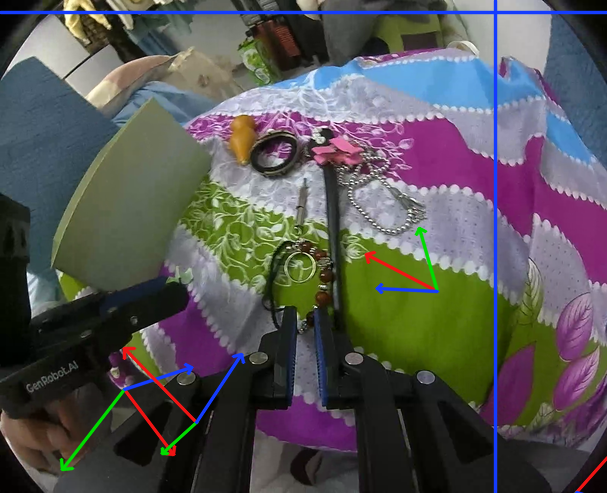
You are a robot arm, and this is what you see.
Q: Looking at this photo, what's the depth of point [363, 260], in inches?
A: The depth of point [363, 260] is 5.4 in.
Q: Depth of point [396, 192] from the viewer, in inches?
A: The camera sees point [396, 192] at a depth of 5.7 in.
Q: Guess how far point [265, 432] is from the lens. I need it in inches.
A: Along the camera's viewing axis, point [265, 432] is 4.7 in out.
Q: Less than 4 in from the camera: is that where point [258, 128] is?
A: No
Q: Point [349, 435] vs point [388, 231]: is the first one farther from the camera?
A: No
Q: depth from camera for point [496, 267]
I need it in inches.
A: Measured from the camera, point [496, 267] is 3.7 in away.
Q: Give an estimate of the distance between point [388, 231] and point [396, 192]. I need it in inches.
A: distance from point [388, 231] to point [396, 192] is roughly 1.2 in
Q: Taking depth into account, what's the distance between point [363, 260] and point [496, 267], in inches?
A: The estimated distance from point [496, 267] to point [363, 260] is 3.2 in.
